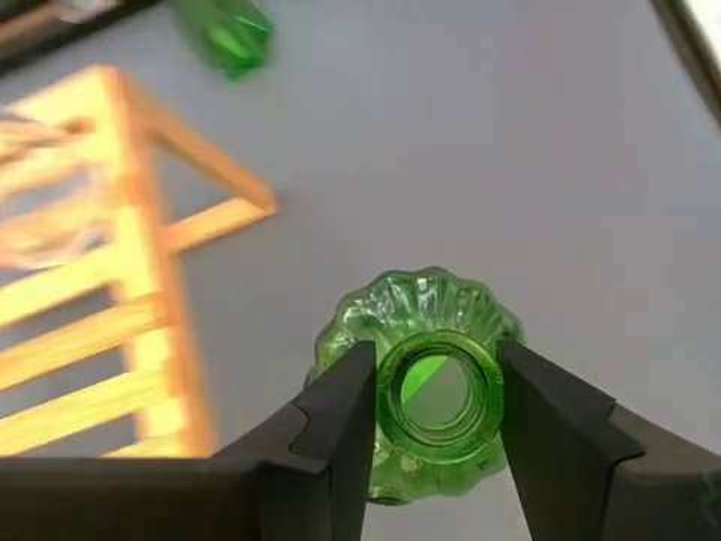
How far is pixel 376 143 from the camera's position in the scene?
14.21 inches

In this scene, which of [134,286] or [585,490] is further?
[134,286]

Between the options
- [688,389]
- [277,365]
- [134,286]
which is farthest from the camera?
[277,365]

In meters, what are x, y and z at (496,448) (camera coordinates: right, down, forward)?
(0.028, 0.037, 0.099)

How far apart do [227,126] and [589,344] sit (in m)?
0.316

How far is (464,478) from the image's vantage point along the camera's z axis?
10.1 cm

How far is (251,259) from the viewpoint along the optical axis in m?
0.372

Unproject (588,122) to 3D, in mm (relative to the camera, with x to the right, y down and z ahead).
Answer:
(155, -101, 322)

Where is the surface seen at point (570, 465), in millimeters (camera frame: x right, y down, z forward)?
(30, 28, 67)

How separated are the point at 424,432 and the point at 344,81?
331 mm

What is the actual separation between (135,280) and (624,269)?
276 mm

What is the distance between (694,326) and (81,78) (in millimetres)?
351

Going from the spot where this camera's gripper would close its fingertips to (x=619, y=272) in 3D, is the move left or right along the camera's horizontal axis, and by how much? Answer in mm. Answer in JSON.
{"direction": "right", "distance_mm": 148}

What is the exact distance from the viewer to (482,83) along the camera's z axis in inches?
13.66

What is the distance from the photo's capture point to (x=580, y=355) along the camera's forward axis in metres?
0.297

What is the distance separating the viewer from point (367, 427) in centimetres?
8.3

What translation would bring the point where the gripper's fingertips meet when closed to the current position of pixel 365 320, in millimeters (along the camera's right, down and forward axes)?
(-15, -9, 4)

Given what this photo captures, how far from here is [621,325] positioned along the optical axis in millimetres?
293

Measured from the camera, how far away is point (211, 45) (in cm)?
39.5

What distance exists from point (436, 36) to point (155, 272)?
28.2cm

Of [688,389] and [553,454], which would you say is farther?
[688,389]

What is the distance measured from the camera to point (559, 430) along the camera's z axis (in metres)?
0.069

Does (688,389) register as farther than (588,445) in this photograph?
Yes

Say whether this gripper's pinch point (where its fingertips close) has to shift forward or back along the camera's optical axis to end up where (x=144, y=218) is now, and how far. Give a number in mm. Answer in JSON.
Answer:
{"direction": "forward", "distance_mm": 90}

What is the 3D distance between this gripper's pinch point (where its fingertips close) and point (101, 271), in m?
0.150

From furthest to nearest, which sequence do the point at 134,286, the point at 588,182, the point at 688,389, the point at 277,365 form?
1. the point at 277,365
2. the point at 588,182
3. the point at 688,389
4. the point at 134,286

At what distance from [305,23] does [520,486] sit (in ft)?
1.306
